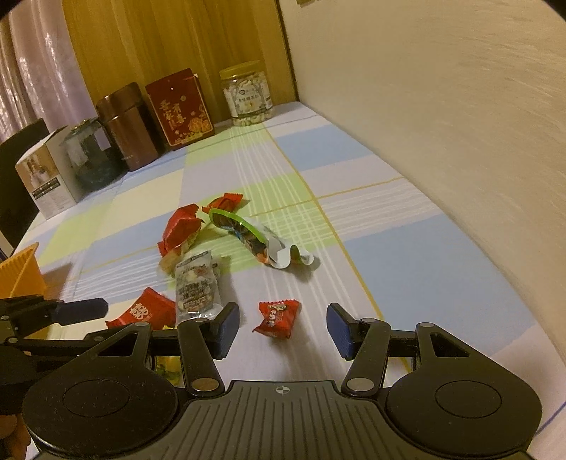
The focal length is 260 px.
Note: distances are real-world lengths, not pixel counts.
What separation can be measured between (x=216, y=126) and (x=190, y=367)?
0.638m

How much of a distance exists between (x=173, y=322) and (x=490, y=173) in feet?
0.984

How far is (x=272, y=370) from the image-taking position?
17.2 centimetres

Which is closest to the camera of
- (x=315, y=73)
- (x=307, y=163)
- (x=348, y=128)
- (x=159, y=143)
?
(x=307, y=163)

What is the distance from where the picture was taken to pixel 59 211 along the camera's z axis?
0.498 meters

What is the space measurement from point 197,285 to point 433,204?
25.3cm

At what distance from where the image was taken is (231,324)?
0.377 feet

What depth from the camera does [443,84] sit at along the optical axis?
17.3cm

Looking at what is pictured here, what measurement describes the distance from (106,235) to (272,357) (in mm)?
345

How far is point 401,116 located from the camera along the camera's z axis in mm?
262

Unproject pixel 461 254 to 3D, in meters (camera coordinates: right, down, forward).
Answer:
(0.164, 0.008, 0.201)

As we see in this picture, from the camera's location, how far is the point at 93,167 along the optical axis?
0.487 metres

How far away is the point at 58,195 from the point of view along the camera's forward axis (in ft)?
1.551

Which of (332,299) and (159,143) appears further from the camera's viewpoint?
(159,143)

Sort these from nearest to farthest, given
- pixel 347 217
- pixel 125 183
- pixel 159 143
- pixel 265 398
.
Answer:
pixel 265 398 < pixel 347 217 < pixel 125 183 < pixel 159 143

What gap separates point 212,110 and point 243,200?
39.9cm

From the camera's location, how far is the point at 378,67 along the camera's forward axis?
0.257 m

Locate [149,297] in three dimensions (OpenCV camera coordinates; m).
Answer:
(-0.119, 0.047, 0.216)

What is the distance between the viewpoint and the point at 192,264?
23.6cm

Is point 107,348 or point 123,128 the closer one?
point 107,348

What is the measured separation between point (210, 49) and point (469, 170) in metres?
0.597

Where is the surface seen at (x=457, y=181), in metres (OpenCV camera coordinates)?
(0.171, -0.063, 0.212)

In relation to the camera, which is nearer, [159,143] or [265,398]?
[265,398]
